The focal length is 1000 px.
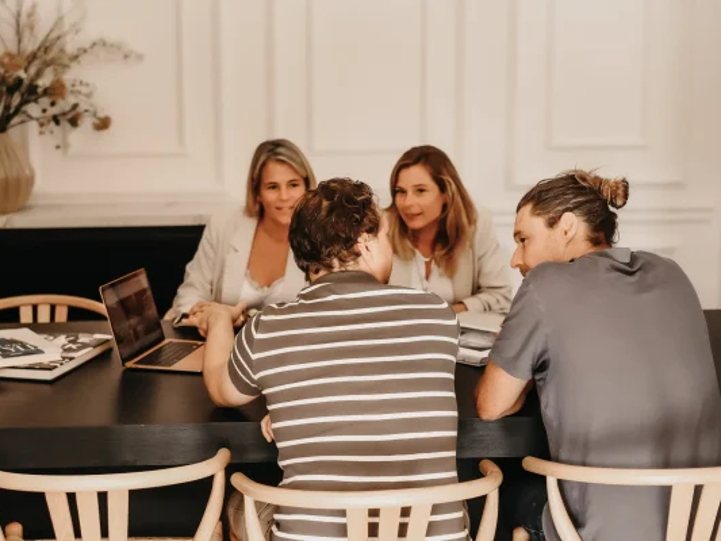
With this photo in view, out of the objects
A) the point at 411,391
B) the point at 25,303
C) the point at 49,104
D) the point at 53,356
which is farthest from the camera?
the point at 49,104

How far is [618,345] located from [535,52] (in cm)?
230

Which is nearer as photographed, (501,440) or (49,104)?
(501,440)

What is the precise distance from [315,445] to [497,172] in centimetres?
240

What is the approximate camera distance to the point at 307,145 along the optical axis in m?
3.87

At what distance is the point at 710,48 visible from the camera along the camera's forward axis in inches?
152

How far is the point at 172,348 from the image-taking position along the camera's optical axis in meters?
2.43

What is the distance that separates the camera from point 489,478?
1657 millimetres

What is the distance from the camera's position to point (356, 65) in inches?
151

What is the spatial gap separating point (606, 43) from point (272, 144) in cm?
152

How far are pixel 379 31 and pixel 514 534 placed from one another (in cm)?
232

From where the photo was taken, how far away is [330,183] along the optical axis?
1883 millimetres

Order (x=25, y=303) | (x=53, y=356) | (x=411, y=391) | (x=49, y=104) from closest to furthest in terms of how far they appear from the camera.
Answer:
(x=411, y=391)
(x=53, y=356)
(x=25, y=303)
(x=49, y=104)

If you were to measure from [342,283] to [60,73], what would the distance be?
2346mm

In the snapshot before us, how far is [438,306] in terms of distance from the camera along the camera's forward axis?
1.77m

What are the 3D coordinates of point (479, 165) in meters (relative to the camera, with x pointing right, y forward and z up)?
(0.46, 3.91, 0.41)

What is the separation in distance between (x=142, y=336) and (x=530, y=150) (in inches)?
79.7

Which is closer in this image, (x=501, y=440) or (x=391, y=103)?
(x=501, y=440)

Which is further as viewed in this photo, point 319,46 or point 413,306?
point 319,46

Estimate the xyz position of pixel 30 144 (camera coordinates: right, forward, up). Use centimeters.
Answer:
(-125, 382, 48)

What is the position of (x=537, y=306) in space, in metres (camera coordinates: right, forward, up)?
(0.32, 1.79, -0.06)

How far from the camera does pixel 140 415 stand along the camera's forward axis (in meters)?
1.95

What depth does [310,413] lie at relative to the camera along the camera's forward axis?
5.59 ft
